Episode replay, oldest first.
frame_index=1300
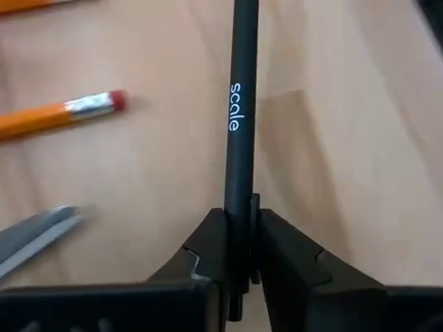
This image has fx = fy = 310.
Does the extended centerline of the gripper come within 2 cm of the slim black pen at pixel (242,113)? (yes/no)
no
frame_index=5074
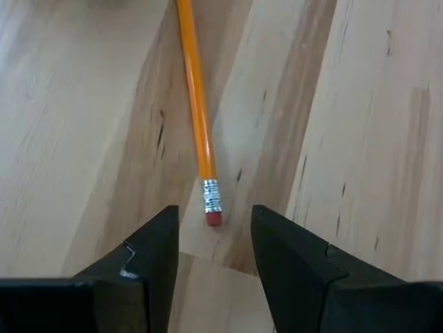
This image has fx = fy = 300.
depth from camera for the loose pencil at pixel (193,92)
Depth: 14.7 cm.
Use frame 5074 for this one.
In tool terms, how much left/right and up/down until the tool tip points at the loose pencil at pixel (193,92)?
1.1 cm to the left and 4.0 cm up, then it's aligned.
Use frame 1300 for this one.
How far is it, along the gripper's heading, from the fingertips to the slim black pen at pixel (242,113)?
Estimated 0.7 cm.
